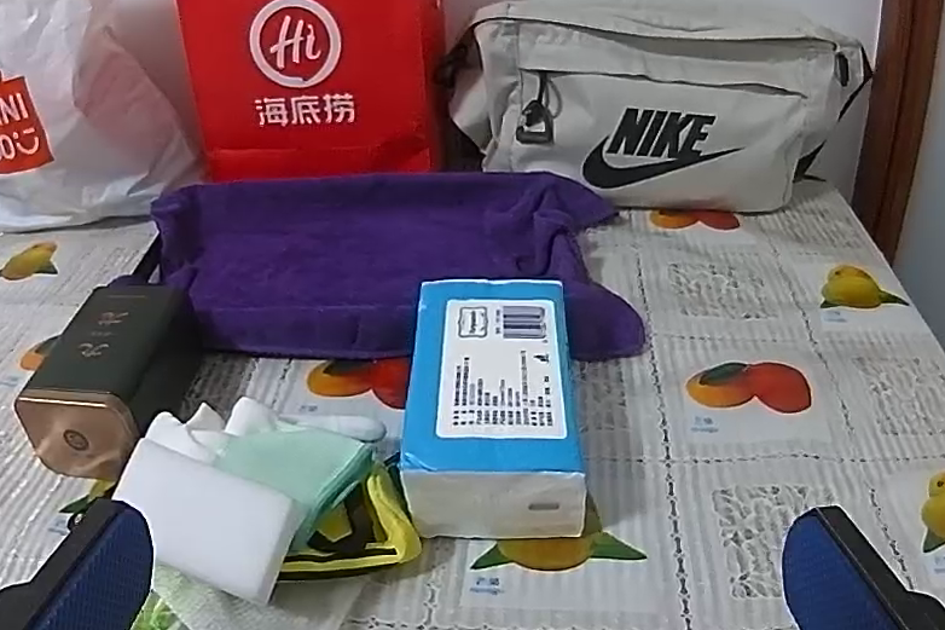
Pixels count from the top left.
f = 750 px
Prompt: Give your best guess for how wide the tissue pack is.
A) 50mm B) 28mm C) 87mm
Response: C

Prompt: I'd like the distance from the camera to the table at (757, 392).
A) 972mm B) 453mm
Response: B

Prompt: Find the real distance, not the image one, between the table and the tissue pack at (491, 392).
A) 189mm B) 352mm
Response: A

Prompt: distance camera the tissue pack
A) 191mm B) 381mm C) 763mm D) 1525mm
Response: B

